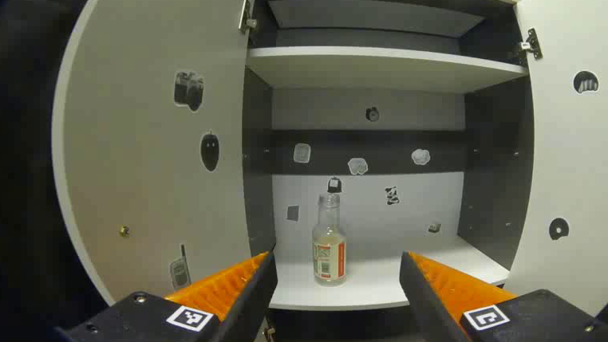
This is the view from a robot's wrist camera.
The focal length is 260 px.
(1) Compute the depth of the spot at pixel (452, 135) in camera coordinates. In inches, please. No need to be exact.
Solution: ~22 inches
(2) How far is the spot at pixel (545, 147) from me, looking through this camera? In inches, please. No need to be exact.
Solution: ~10 inches
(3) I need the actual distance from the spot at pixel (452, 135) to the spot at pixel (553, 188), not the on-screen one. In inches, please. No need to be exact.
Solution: ~14 inches
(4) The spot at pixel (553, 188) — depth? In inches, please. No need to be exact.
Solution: ~9 inches
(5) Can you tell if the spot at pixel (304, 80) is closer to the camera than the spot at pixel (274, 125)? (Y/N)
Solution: Y
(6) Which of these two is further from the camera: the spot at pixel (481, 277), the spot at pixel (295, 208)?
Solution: The spot at pixel (295, 208)
